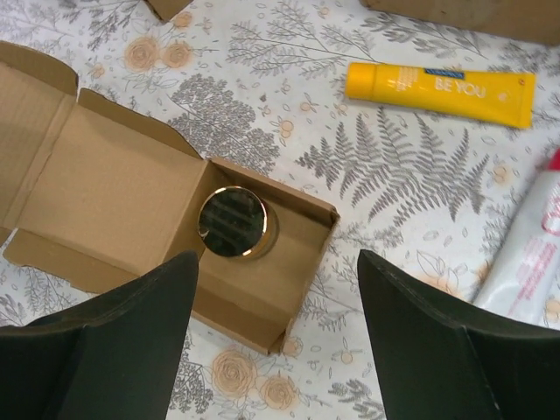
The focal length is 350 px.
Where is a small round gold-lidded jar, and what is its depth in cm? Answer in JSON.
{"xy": [238, 223], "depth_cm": 25.9}
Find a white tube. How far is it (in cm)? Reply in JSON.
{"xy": [514, 292], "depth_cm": 24.7}
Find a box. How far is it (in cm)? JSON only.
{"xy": [106, 187], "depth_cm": 25.1}
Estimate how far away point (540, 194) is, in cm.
24.9
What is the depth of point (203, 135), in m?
0.329
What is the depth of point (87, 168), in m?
0.249
